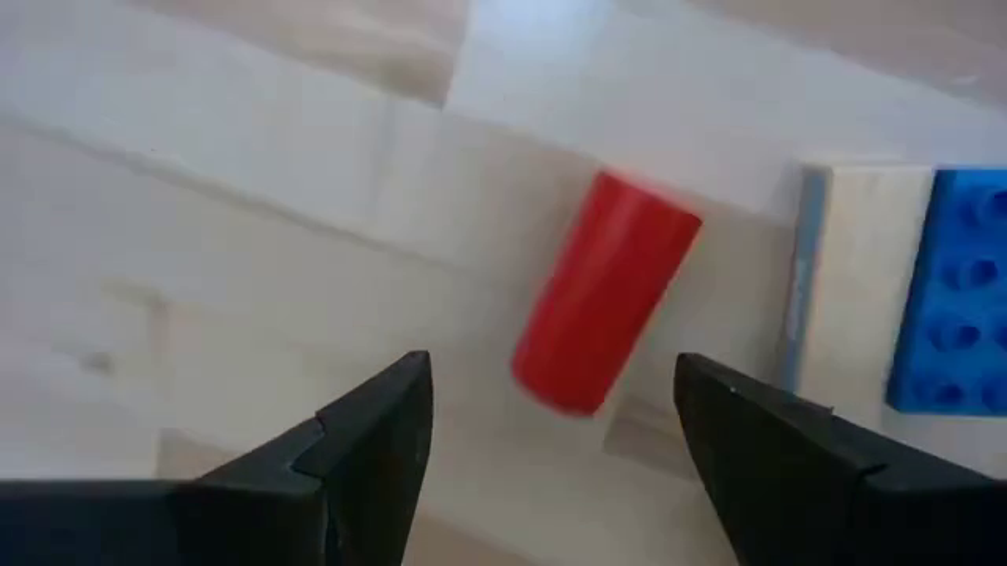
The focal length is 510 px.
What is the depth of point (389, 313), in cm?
16.7
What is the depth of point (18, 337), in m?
0.187
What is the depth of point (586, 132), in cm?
14.3
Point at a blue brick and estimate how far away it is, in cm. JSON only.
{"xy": [952, 291], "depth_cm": 12.7}
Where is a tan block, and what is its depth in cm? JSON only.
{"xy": [852, 283], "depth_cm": 13.4}
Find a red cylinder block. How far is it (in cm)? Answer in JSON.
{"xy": [606, 294], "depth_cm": 13.3}
